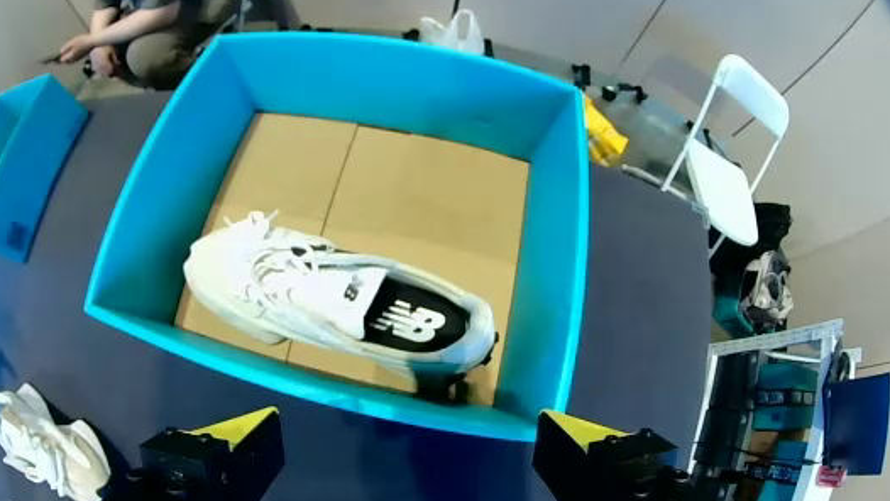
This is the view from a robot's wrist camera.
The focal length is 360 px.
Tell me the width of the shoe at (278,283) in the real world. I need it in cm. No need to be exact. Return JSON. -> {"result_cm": 7}
